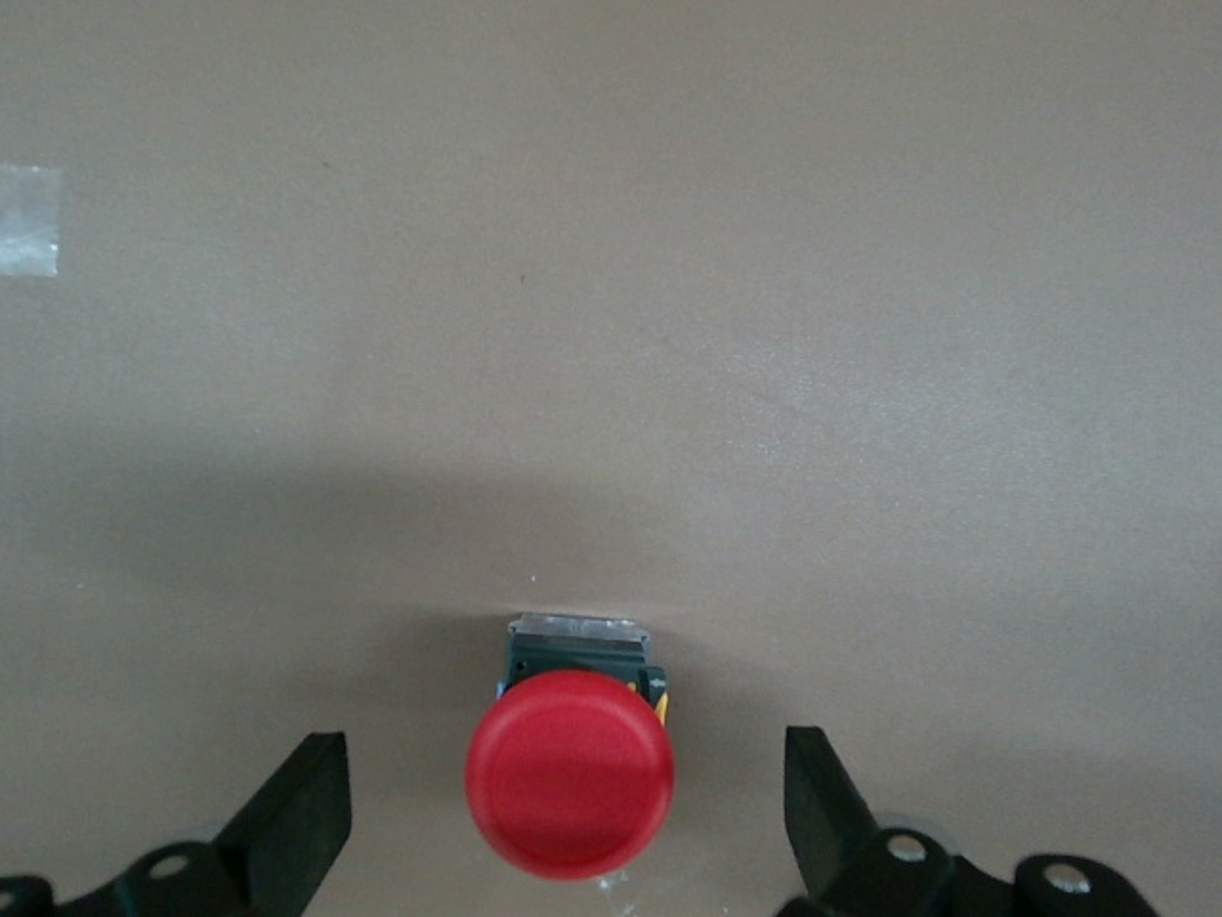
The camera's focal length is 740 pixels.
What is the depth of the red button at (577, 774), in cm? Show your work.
True span ≈ 3.8 cm
Edges: (466, 774), (673, 774)
Span in pixels = 673 - 466 = 207 px
Depth = focal length · true span / span in pixels = 740 · 3.8 / 207 = 13.6 cm
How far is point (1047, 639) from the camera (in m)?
0.21
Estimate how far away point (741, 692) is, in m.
0.21
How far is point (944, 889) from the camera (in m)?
0.10
